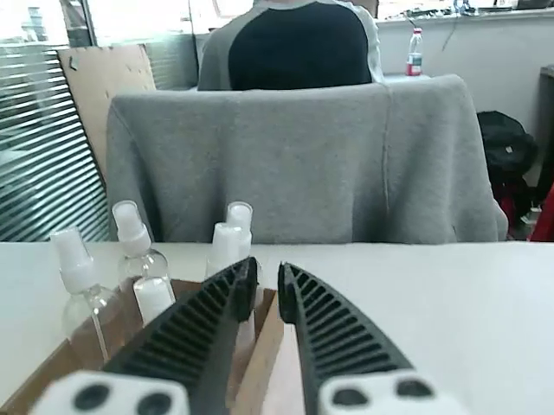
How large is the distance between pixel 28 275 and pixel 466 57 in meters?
1.973

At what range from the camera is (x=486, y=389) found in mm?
321

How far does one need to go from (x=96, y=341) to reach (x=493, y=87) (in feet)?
6.831

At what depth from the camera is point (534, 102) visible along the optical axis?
6.174 ft

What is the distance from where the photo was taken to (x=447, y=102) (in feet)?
1.441

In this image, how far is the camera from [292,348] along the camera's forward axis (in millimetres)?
366

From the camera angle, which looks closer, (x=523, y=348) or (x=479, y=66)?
(x=523, y=348)

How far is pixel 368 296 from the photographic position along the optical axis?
0.432 metres

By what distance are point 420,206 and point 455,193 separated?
52 millimetres

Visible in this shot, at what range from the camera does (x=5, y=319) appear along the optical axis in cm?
41.2

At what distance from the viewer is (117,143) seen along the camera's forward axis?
49.1cm

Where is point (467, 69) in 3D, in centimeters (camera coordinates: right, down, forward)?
(87.2, -66.2, 187.4)

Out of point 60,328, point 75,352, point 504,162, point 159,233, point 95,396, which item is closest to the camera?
point 95,396

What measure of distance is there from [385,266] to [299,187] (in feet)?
0.477

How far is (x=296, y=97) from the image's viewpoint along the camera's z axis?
455 mm

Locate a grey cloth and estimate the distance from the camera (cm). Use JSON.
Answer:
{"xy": [294, 156], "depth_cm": 47.4}

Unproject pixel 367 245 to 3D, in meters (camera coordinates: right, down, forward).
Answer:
(0.111, 0.052, 0.530)

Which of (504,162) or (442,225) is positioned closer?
(442,225)
